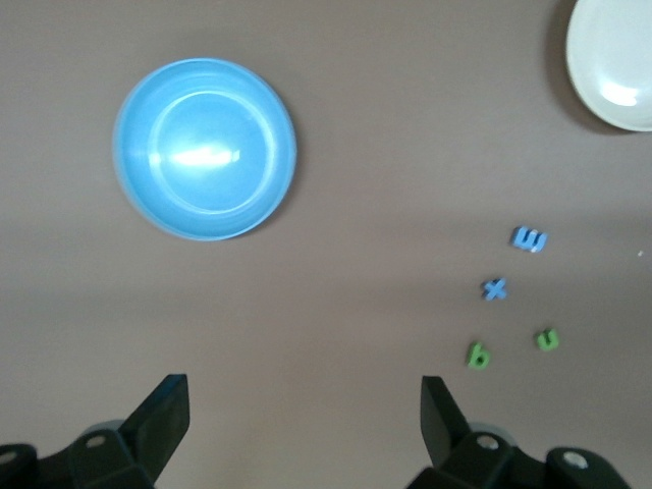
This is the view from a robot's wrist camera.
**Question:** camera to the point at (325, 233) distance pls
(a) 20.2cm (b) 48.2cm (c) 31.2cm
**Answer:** (b)

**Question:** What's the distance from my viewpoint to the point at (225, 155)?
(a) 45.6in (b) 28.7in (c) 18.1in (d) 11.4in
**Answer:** (c)

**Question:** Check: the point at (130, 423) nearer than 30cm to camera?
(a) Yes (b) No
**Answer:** (a)

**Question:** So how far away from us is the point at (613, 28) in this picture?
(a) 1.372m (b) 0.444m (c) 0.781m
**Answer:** (b)

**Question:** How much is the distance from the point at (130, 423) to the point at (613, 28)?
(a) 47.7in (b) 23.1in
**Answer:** (b)

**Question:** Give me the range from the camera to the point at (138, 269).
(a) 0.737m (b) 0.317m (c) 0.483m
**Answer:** (c)

